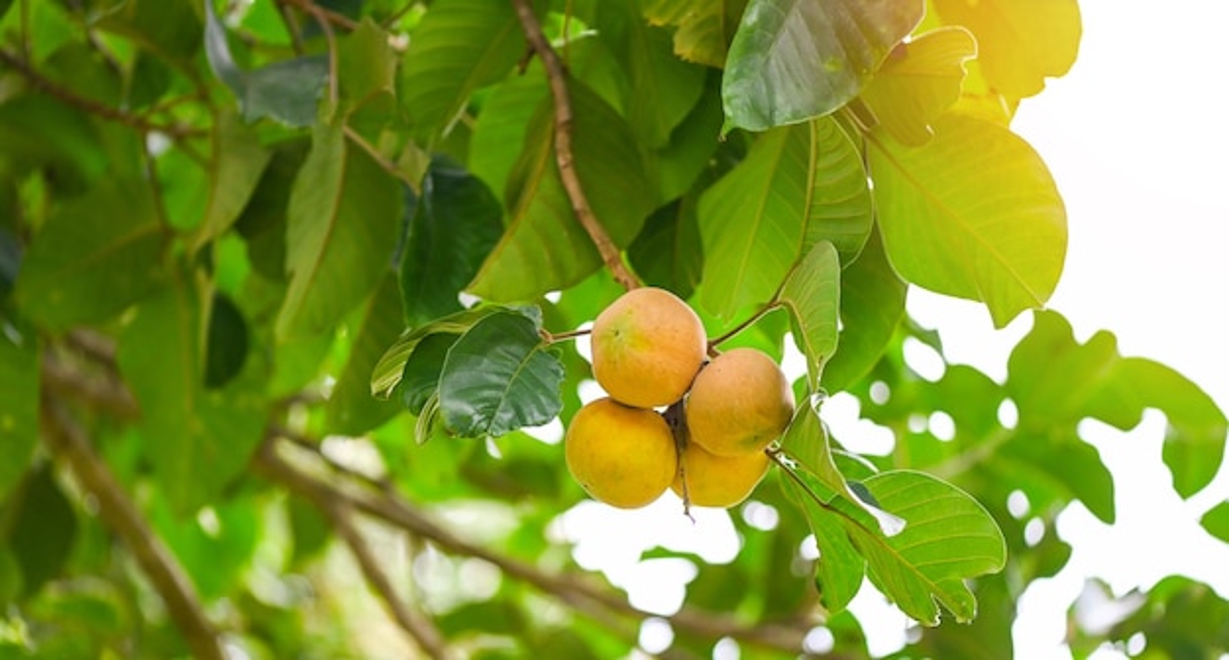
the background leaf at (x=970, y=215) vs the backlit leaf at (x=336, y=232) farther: the backlit leaf
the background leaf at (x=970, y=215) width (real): 0.1 m
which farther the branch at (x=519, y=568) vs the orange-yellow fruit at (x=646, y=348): the branch
